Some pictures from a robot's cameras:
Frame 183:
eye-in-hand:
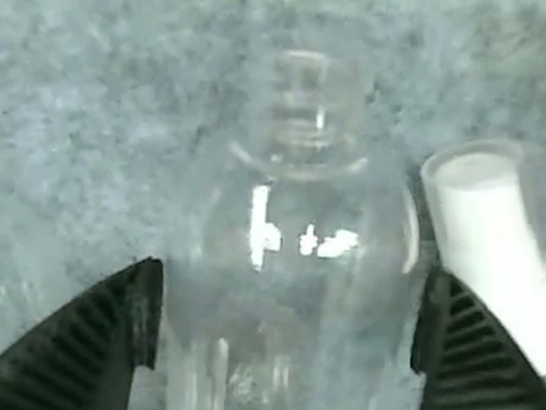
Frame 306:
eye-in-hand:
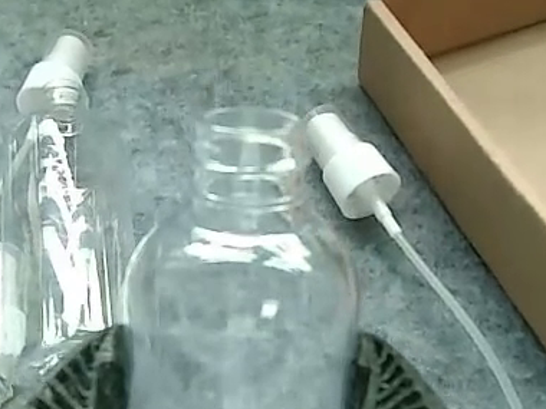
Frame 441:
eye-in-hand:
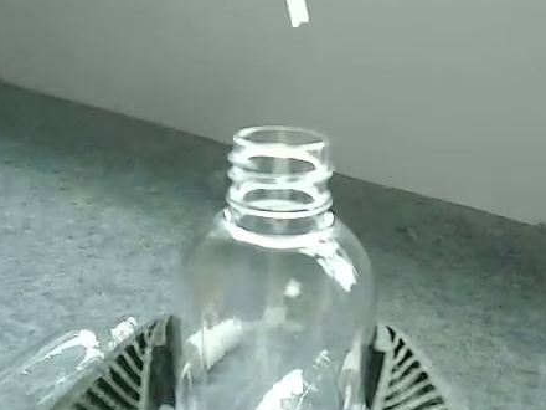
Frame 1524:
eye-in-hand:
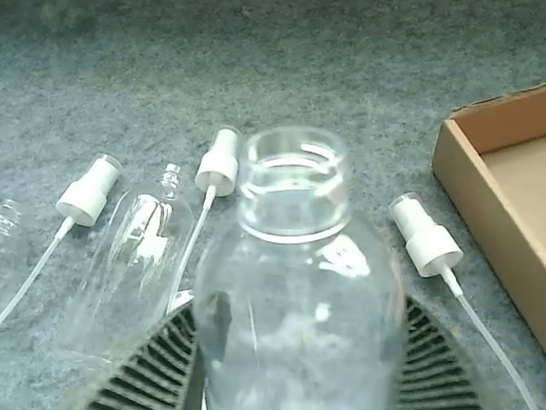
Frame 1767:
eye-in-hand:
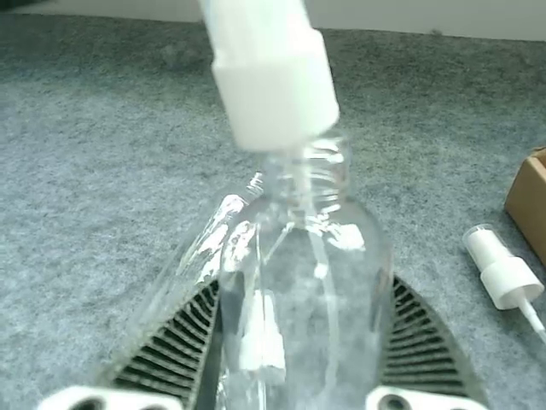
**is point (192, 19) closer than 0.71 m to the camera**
yes

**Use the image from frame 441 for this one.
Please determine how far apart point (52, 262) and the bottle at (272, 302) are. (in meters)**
about 0.291 m

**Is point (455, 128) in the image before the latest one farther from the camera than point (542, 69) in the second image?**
no

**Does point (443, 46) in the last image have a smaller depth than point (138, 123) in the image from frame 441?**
yes

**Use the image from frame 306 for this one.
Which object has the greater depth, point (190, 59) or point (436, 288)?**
point (190, 59)

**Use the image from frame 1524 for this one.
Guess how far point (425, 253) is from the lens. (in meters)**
about 0.219 m

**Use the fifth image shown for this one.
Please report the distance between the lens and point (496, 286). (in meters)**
about 0.189 m

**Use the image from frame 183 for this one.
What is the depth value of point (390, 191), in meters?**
about 0.133 m

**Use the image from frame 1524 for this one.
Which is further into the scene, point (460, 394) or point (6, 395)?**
point (6, 395)

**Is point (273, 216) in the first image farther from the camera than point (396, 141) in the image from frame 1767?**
no

